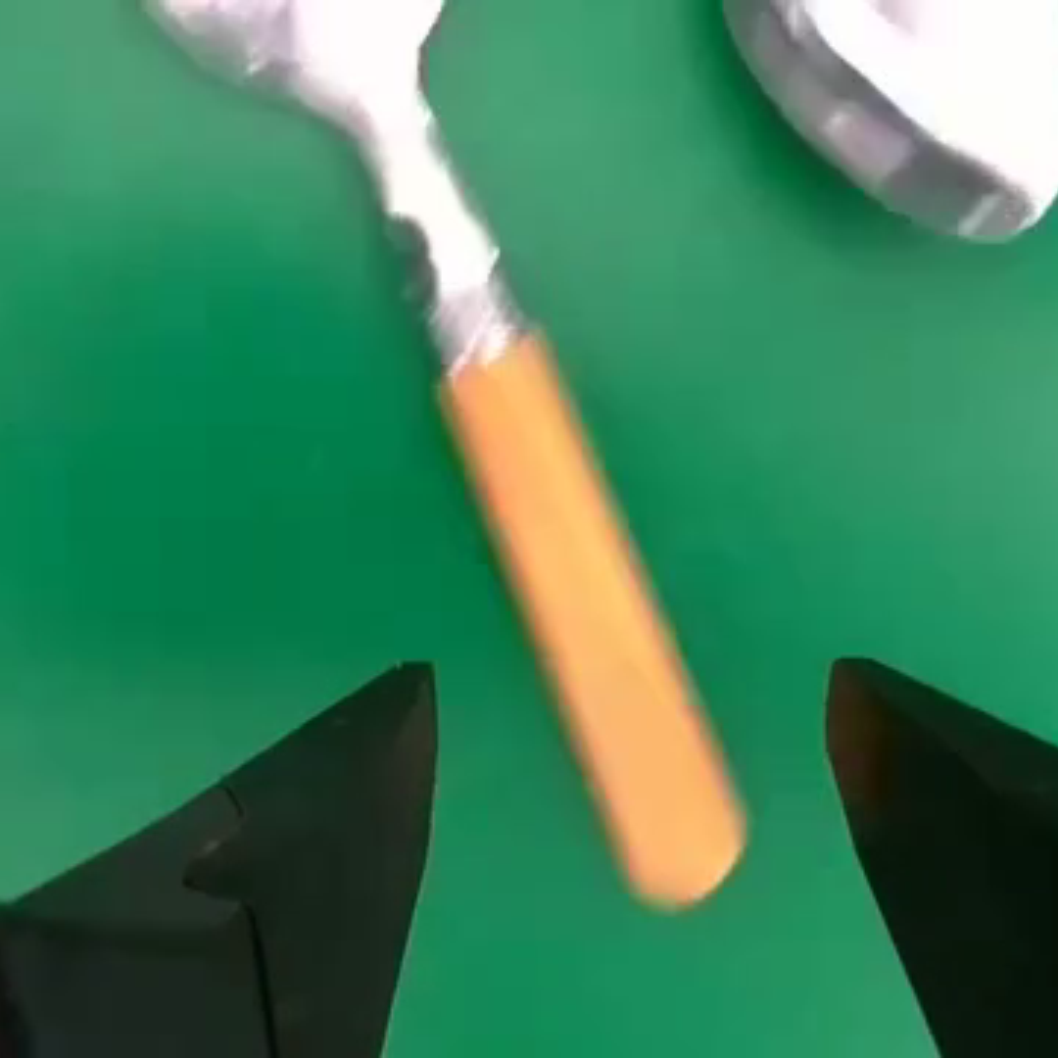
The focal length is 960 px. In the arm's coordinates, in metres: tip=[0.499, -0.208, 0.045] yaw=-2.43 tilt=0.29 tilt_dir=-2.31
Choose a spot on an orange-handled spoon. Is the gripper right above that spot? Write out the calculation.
Orange-handled spoon: at (580, 630)
Going straight down, the gripper lands at: (553, 607)
Gap right in the picture ≈ 0.004 m
Gap up in the picture ≈ -0.005 m
Picture right, in the arm's axes = (cos(yaw), sin(yaw)) = (cos(-2.43), sin(-2.43)) = (-0.757, -0.653)
Picture up, in the arm's axes = (-sin(yaw), cos(yaw)) = (0.653, -0.757)
Move = gap right × picture right + gap up × picture up = 0.004 × (-0.757, -0.653) + (-0.005) × (0.653, -0.757) = (-0.006, 0.001) m
Target = tip + move = (0.499, -0.208) + (-0.006, 0.001) = (0.493, -0.207) m
Length of the move = √((-0.006)² + 0.001²) = 0.006 m
Lined up (within 0.02 m)? 0.006 < 0.02, so yes
